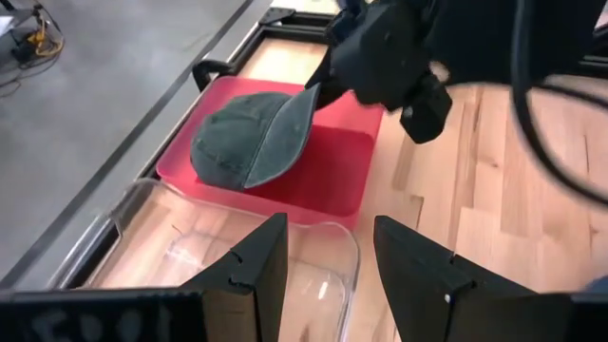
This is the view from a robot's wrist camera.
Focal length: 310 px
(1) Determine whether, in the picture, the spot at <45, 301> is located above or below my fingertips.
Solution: below
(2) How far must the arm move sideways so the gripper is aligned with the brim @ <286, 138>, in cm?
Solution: left 3.1 centimeters
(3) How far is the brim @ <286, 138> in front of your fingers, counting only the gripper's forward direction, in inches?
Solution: approximately 7.9 inches
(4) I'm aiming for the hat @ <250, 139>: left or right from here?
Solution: left
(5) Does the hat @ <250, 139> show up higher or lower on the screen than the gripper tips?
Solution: higher
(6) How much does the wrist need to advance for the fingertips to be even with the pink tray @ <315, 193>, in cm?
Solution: approximately 25.3 centimeters
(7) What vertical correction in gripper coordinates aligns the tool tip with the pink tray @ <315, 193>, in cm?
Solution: down 9.7 centimeters
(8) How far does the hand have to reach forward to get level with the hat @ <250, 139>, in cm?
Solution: approximately 23.2 centimeters
